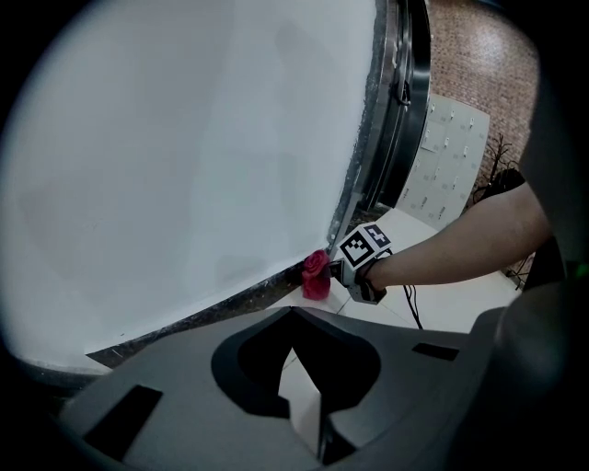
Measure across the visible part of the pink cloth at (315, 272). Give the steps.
Physical span ~ 13.1 cm
Edge pixels: (314, 251), (317, 300)
Span in pixels = sqrt((317 - 314)**2 + (300 - 251)**2) = 49 px
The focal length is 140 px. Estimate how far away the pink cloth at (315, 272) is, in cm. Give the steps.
Distance from the camera = focal length * physical span / span in pixels = 140 * 13.1 / 49 = 37.4 cm
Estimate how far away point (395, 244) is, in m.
0.801
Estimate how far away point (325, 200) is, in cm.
32.3
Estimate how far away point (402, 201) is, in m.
1.567
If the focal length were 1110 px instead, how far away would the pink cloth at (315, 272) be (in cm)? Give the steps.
Distance from the camera = focal length * physical span / span in pixels = 1110 * 13.1 / 49 = 296.8 cm
